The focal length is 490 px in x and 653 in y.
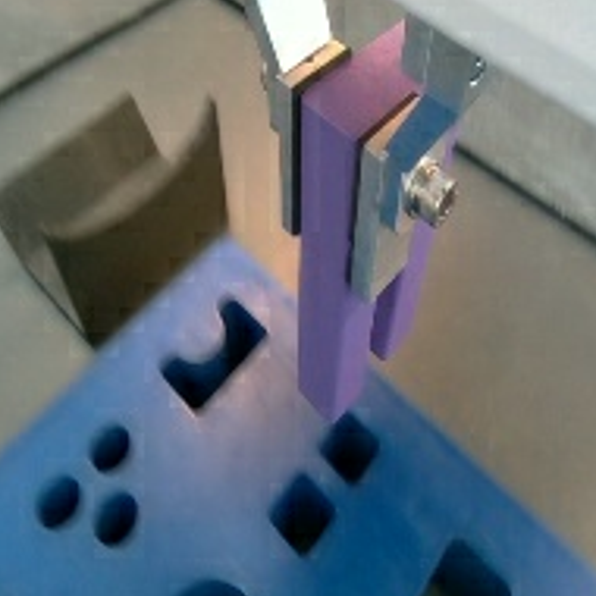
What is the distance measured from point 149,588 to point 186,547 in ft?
0.059

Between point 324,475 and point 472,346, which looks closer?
point 324,475

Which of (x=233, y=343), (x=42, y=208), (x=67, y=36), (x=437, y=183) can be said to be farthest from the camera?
(x=67, y=36)

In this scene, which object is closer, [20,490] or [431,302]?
[20,490]

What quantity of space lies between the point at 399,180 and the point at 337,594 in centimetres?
13.4

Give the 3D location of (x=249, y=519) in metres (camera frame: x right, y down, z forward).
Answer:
(-0.020, 0.070, 0.204)

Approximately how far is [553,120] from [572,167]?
3.0 cm

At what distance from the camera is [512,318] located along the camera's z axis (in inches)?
12.68

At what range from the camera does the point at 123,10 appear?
49.9 centimetres

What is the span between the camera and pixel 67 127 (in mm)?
419

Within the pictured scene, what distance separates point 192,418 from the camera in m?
0.228

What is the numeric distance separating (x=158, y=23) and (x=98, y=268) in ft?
0.952

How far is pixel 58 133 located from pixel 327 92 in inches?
14.20

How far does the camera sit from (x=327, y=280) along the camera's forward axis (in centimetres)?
14.8

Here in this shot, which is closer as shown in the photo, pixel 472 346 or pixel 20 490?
pixel 20 490

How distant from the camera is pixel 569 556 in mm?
196

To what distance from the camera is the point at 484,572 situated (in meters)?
0.200

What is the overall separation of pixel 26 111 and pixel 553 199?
43.5cm

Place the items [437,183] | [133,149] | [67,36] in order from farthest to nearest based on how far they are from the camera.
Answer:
1. [67,36]
2. [133,149]
3. [437,183]

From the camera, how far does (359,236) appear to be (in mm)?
130

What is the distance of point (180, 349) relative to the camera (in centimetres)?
24.8

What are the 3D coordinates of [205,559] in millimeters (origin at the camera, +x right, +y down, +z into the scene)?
(-38, 80, 196)

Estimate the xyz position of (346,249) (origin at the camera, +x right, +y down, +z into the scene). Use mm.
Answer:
(13, -10, 136)
